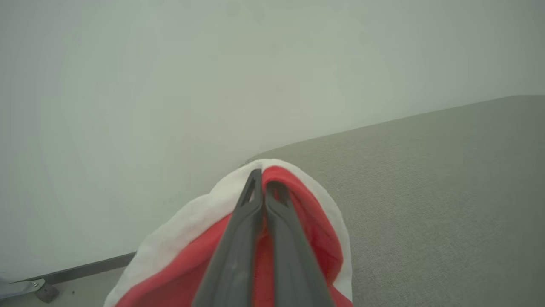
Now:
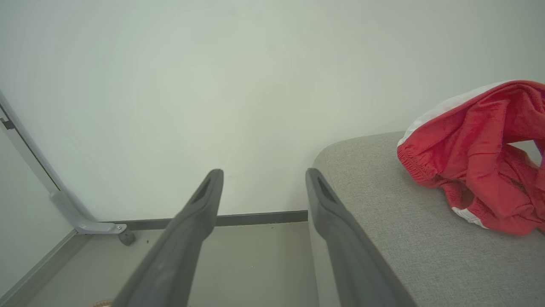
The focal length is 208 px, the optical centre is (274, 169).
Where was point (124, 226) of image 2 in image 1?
[42, 281]
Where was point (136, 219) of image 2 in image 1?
[57, 270]
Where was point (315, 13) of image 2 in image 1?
[211, 50]
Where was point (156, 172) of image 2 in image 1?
[72, 213]
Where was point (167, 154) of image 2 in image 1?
[82, 193]
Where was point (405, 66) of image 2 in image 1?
[294, 90]
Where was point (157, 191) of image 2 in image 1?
[76, 235]
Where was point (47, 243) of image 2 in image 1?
out of view
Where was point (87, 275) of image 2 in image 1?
out of view
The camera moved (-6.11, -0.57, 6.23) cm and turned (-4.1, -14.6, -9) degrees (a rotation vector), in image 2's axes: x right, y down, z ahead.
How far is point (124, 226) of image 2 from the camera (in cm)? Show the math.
Same point in image 1: (42, 281)
Lens distortion: too large to triangulate
Estimated depth ≈ 75.2 cm
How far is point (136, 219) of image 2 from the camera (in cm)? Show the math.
Same point in image 1: (57, 270)
Lens distortion: too large to triangulate
Estimated depth ≈ 79.0 cm
